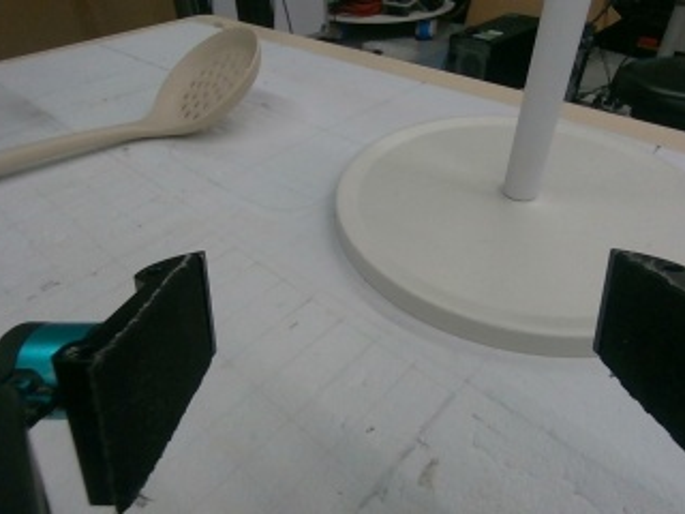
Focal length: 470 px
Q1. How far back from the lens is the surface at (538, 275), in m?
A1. Roughly 0.202 metres

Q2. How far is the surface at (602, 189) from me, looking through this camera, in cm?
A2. Roughly 25.6 centimetres

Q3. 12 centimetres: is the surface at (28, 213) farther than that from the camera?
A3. Yes

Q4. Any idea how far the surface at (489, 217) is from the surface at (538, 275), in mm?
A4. Roughly 47 millimetres

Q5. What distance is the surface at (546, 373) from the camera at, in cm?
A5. Roughly 17.8 centimetres

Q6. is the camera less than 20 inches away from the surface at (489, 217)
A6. Yes

